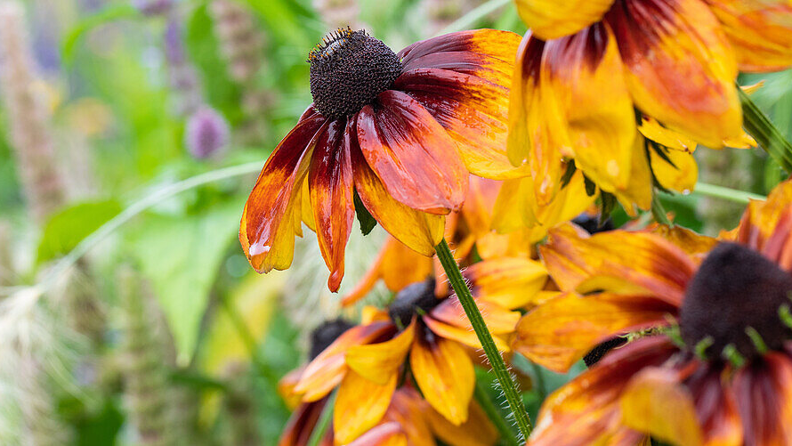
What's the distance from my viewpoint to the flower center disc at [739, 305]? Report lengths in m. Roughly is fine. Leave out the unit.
0.22
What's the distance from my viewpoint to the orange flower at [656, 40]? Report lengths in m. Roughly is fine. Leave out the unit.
0.24
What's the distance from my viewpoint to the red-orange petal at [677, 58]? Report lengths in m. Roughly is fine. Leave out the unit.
0.23
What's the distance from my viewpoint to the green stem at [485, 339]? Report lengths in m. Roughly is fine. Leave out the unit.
0.26
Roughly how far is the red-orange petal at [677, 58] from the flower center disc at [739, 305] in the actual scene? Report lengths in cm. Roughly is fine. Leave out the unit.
4
